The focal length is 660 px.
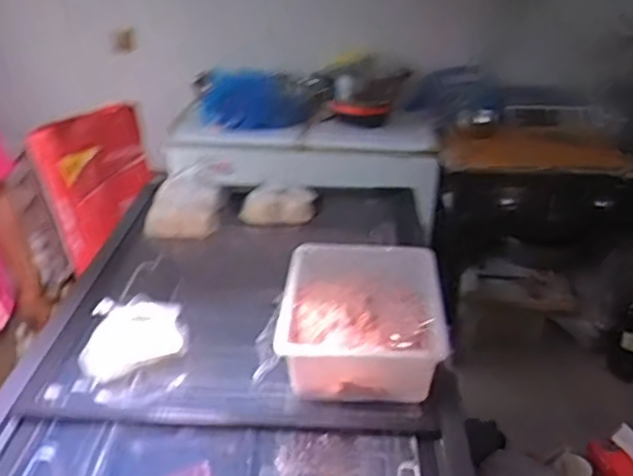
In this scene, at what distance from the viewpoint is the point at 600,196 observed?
8.454 ft

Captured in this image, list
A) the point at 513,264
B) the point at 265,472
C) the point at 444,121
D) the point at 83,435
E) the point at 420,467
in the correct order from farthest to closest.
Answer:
the point at 513,264
the point at 444,121
the point at 265,472
the point at 83,435
the point at 420,467

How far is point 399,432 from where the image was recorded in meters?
1.200

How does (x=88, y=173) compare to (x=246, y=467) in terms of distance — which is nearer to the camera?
(x=246, y=467)

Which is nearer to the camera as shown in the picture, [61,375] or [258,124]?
[61,375]

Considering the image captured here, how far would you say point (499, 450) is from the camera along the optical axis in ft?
4.304

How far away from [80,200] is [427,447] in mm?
1842

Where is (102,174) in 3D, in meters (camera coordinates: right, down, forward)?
(-0.815, -0.241, 2.506)

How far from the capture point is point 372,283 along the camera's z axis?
146.5 cm

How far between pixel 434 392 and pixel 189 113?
1764mm

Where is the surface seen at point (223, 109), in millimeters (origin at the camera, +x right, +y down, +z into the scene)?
(-366, -506, 2600)

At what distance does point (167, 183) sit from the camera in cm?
195.8

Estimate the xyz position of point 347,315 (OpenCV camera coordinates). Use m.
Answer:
(0.057, 0.143, 1.218)

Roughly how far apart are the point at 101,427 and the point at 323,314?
0.489 m

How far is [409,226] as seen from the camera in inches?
80.38

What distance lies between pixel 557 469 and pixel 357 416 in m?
0.581

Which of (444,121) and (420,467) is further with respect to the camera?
(444,121)

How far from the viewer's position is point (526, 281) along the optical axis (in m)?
2.803

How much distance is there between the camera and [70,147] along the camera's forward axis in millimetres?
2483

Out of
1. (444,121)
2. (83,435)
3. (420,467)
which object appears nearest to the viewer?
(420,467)

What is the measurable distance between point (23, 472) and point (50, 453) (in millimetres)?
69

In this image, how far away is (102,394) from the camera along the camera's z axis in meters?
1.260

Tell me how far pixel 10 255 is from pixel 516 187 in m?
1.682
